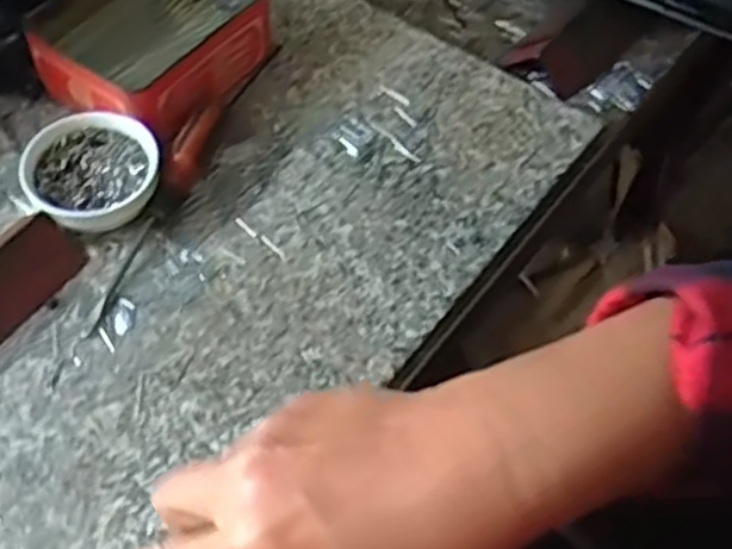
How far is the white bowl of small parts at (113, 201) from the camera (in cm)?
45.8
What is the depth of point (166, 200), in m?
0.439
